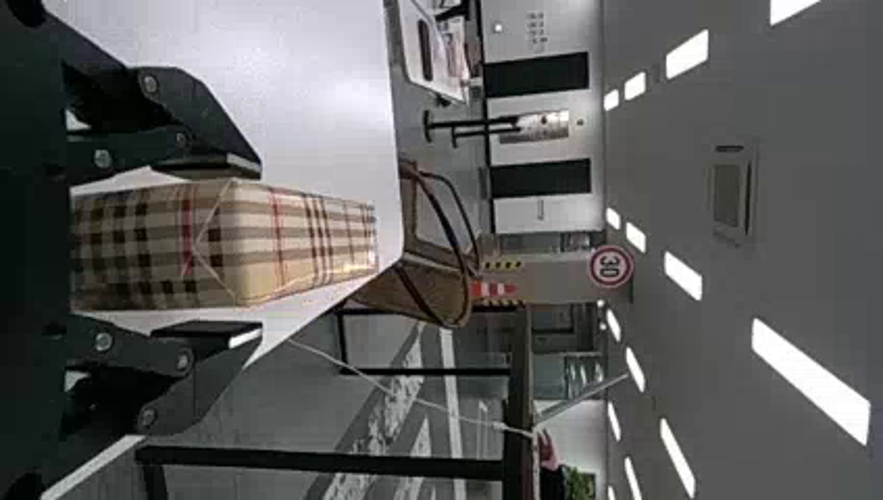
Edge to edge, the printed round sign spans 43 centimetres.
The printed round sign is at a depth of 474 centimetres.
